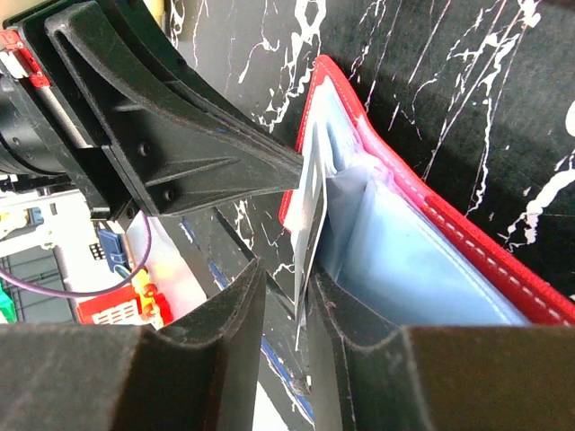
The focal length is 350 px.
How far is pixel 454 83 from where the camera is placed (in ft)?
0.39

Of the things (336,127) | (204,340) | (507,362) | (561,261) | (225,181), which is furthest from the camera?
(225,181)

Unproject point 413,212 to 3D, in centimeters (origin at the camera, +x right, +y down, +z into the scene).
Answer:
(4.0, -0.2, 11.2)

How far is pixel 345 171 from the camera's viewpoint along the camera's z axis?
124 millimetres

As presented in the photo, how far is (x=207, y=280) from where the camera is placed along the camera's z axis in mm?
382

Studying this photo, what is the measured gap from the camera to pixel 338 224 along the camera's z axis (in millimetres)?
127

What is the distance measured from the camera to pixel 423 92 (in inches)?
5.03

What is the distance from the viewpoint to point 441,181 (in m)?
0.13

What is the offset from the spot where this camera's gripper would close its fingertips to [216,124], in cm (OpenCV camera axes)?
(-3.2, -6.4, 1.5)

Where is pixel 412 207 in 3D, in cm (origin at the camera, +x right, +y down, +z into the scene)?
(4.0, -0.4, 11.3)

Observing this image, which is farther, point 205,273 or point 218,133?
point 205,273

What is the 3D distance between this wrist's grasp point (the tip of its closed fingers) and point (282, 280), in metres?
0.10

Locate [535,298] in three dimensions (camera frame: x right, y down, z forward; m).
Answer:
(0.068, 0.022, 0.095)

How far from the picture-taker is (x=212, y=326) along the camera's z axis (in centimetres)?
7.7

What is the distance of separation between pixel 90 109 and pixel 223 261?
0.709 ft

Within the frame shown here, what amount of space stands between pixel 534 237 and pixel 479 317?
33 millimetres

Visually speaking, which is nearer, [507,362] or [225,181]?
[507,362]

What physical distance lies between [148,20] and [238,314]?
145 millimetres

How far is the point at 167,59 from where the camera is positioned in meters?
0.16

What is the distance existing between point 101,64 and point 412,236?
5.09 inches

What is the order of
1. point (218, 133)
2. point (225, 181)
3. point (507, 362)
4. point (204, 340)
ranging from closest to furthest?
point (507, 362), point (204, 340), point (218, 133), point (225, 181)

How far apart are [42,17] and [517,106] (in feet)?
0.54

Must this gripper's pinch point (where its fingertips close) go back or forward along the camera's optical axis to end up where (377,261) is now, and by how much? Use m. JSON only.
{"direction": "back", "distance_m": 0.027}

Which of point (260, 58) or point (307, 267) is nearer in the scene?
point (307, 267)

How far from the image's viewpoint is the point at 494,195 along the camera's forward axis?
0.12m

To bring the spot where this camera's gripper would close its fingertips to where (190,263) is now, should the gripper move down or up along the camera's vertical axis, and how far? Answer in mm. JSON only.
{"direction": "down", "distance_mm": 33}

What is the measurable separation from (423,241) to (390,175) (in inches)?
0.98
